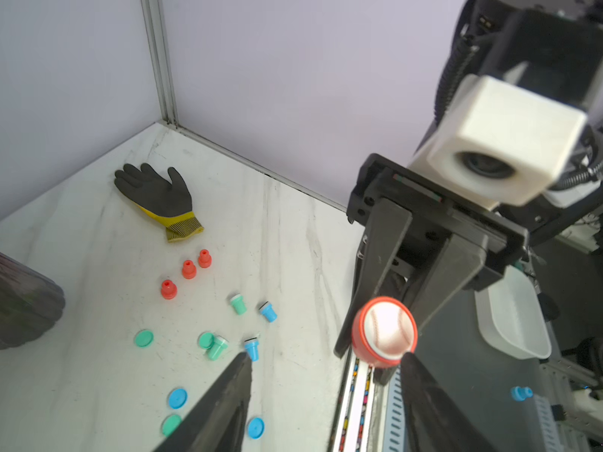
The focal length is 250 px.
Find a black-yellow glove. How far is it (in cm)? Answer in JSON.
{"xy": [162, 198], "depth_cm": 59.1}
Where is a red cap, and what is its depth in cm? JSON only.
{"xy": [167, 286], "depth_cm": 46.8}
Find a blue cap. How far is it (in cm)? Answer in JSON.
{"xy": [256, 427], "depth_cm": 41.6}
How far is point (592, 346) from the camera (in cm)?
96.8
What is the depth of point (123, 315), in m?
0.45
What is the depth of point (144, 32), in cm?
62.2
